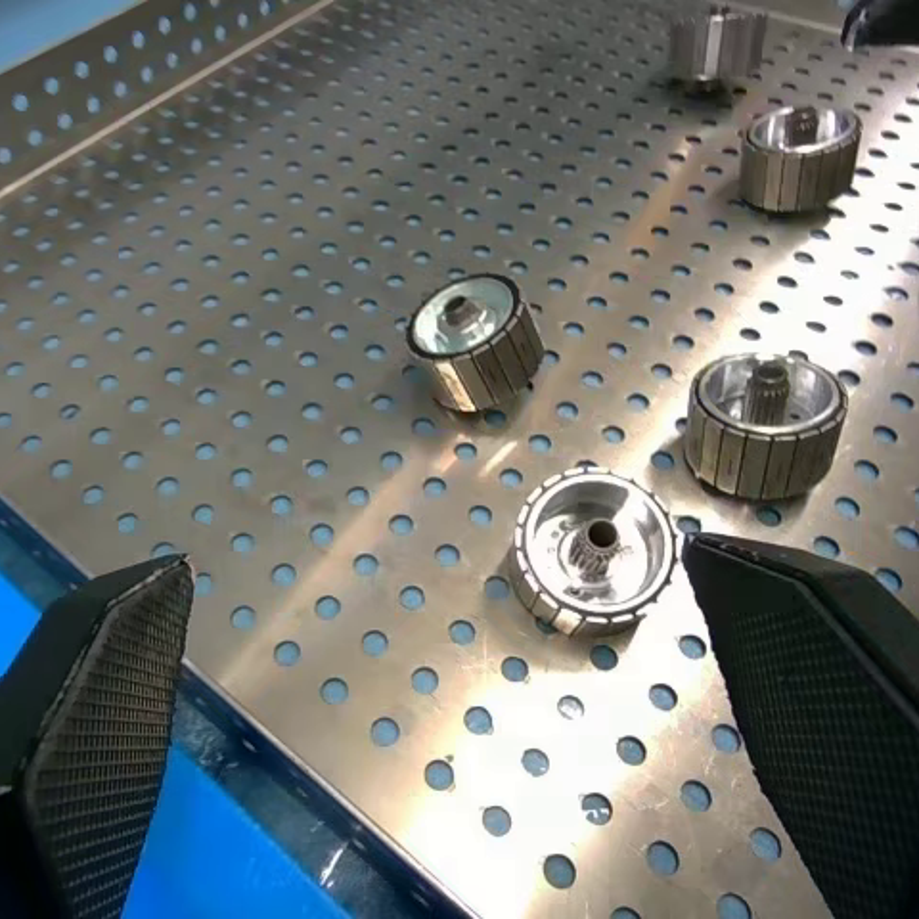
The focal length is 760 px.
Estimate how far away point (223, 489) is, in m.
0.240
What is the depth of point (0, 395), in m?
0.277
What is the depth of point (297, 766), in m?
0.154
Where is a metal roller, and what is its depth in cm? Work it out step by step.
Location: (766, 412)
Opposite edges: (760, 498), (772, 356)
Size in the image = sqrt((772 - 760)**2 + (498 - 356)**2) = 143 px
Actual size ~ 3.9 cm
Depth = focal length * actual size / size in the image = 760 * 3.9 / 143 = 20.7 cm
